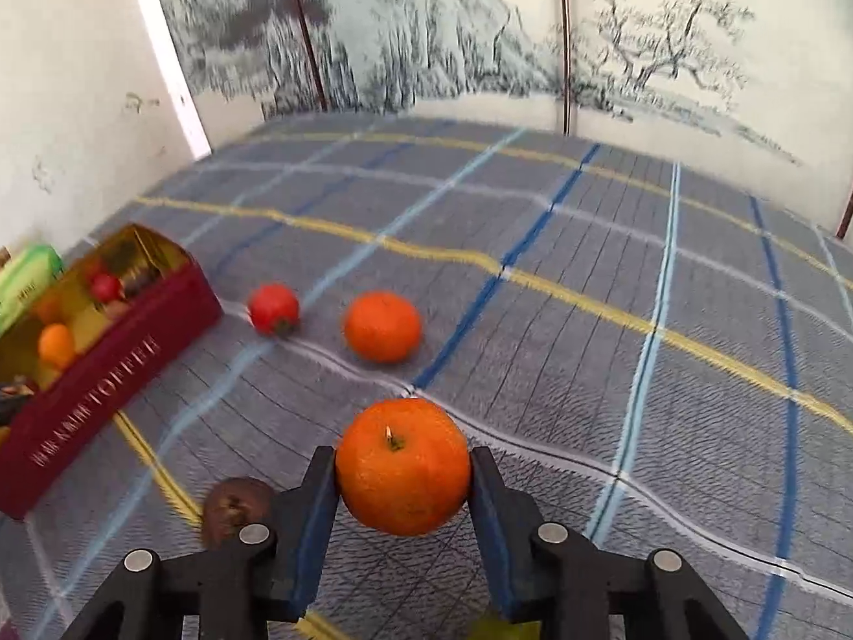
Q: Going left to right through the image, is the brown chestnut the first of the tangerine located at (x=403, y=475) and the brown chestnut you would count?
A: Yes
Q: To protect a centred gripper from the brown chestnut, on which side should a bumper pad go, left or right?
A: Left
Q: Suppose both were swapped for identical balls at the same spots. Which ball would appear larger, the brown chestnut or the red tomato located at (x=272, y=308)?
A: The brown chestnut
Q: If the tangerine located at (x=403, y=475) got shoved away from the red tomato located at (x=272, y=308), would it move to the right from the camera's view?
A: Yes
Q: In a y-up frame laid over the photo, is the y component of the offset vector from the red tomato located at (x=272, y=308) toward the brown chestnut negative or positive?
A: Negative
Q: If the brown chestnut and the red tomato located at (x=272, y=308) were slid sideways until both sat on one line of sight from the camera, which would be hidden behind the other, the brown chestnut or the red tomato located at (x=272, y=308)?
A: The red tomato
